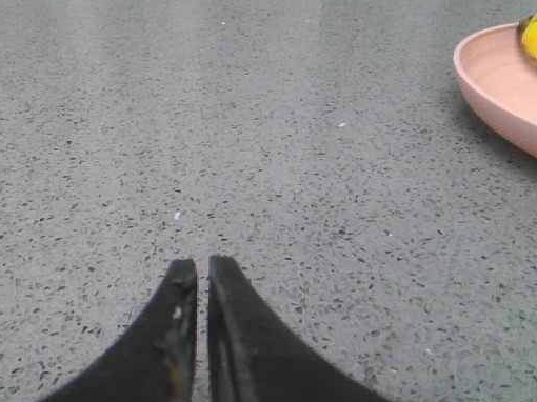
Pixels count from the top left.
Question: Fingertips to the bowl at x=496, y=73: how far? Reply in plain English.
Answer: From the end effector fingertips to the bowl at x=496, y=73 it is 29.0 centimeters.

